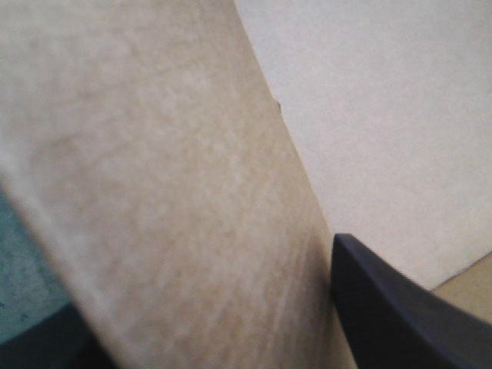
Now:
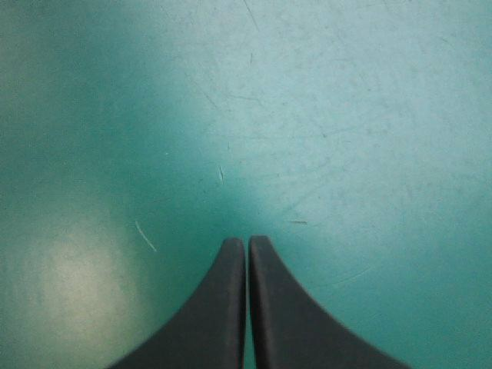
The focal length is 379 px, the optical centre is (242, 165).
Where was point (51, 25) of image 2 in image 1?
out of view
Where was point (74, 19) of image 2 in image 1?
out of view
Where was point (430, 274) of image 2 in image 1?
out of view
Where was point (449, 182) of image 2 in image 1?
out of view
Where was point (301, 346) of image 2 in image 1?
on the gripper
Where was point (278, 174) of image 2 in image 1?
out of view
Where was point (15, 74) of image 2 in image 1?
out of view
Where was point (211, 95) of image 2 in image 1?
out of view
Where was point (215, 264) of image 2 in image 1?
on the gripper
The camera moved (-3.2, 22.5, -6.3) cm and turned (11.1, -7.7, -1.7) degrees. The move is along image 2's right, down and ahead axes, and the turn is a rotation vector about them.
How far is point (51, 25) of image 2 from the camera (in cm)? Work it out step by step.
In image 1: out of view, so can't triangulate
Depth by eye ≈ 21.9 cm
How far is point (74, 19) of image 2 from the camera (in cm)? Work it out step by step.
In image 1: out of view, so can't triangulate
Depth by eye ≈ 21.9 cm
